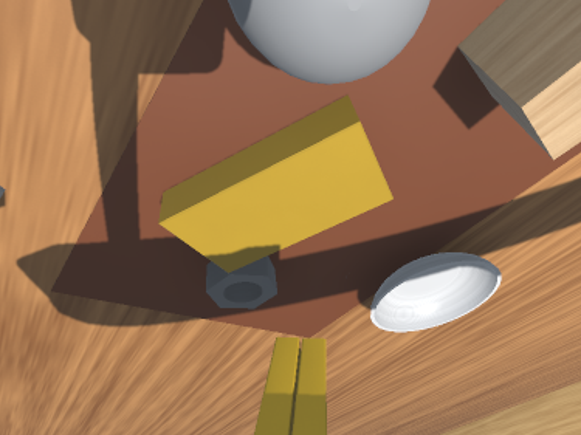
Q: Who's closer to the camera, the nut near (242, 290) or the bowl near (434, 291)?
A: The nut.
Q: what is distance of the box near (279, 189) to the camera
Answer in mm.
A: 158 mm.
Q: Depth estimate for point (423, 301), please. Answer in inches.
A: 11.5 in.
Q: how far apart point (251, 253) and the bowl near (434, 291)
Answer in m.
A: 0.183 m.
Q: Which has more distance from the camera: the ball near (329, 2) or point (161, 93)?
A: Point (161, 93).
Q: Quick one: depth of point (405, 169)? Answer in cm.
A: 18.7 cm.
